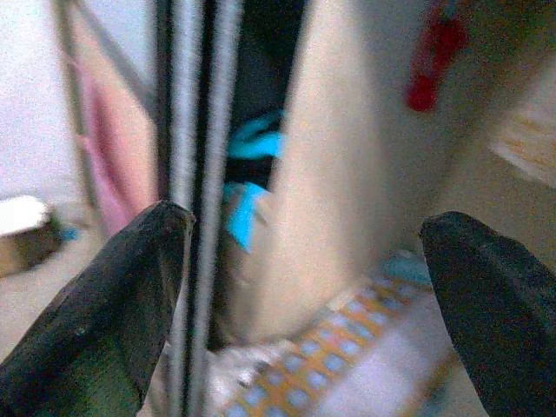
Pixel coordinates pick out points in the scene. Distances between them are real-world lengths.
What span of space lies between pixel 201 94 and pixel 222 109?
0.027m

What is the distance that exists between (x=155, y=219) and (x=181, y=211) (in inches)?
0.56

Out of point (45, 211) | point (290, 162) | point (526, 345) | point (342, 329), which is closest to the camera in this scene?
point (526, 345)

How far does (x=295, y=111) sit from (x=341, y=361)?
39.5 centimetres

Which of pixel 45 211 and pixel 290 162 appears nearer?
pixel 290 162

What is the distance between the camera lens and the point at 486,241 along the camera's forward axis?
7.5 cm

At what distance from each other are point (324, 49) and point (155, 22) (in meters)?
0.184

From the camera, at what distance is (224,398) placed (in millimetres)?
536

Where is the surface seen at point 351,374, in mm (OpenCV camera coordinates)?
(109, 259, 533)

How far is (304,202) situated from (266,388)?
0.299 m

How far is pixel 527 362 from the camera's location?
0.061 metres

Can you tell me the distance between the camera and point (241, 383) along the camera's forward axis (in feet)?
1.814

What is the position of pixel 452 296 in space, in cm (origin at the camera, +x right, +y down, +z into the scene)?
(4.2, 2.2, 8.5)

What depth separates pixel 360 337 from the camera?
0.584 meters

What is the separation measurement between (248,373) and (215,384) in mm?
57

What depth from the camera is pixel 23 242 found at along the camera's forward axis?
0.970 metres

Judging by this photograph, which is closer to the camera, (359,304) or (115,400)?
(115,400)

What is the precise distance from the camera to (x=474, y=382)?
7.7cm

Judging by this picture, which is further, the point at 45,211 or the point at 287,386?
the point at 45,211

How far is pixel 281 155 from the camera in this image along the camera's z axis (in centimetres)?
43.2

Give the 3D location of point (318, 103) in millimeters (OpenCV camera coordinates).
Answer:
(44, -115, 401)

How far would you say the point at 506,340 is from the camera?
6.6 centimetres

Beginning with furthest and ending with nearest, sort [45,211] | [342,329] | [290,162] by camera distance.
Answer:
1. [45,211]
2. [342,329]
3. [290,162]
